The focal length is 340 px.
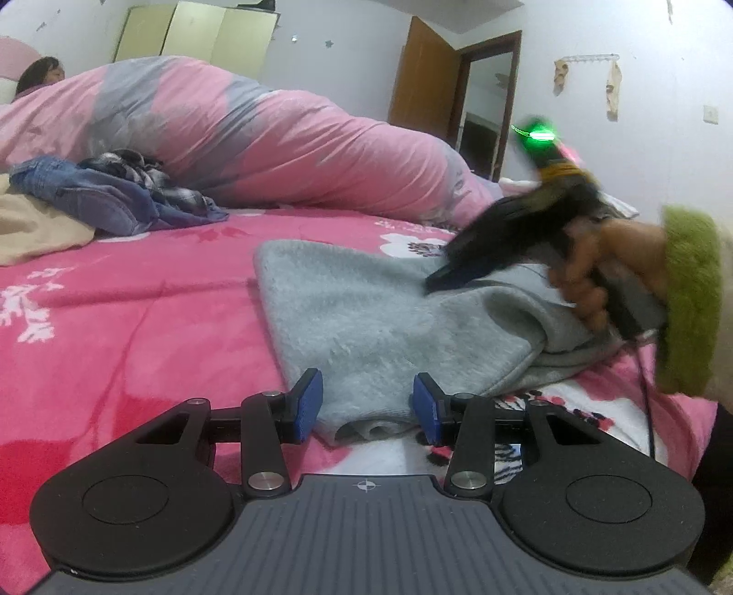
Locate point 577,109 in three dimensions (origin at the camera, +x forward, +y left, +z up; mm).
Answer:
(1523, -1241, 1142)

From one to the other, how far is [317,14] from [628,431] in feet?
10.18

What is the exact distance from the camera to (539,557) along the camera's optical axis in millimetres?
37

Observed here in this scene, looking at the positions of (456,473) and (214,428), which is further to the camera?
(214,428)

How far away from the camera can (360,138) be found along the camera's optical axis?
735 mm

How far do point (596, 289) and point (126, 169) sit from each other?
0.57m

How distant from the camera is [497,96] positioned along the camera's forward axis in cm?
253.4

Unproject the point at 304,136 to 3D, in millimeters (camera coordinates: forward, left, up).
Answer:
(669, 136, 353)

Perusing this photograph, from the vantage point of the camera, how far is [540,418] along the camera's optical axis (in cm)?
8.1

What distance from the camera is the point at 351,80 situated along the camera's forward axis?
236.2 centimetres

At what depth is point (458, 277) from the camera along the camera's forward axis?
0.962ft

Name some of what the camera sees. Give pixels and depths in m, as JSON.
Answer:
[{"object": "pink floral bedspread", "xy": [138, 321], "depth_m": 0.188}]

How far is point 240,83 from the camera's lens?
2.010ft

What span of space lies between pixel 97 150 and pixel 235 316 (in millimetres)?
556

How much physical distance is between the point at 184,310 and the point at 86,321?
74 millimetres

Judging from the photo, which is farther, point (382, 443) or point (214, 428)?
point (382, 443)

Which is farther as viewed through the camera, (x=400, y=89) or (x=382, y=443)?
(x=400, y=89)

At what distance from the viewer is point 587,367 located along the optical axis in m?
0.23
